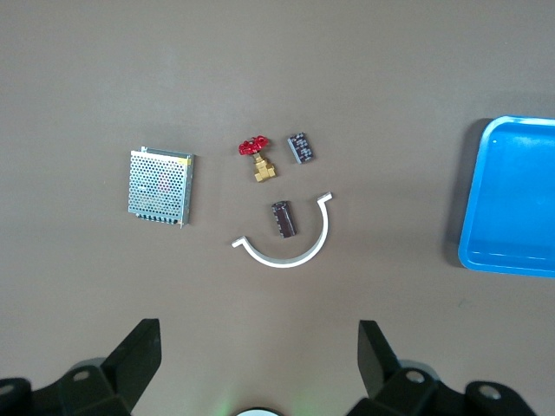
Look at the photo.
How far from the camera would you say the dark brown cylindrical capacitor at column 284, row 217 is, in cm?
59.4 cm
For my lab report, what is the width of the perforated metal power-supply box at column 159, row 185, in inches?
4.2 in
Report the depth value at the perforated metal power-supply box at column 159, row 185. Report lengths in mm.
583 mm
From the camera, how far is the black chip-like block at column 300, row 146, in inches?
22.2 in
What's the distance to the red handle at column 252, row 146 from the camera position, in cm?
55.6 cm
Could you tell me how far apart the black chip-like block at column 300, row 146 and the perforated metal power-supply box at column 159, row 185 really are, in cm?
25.2 cm
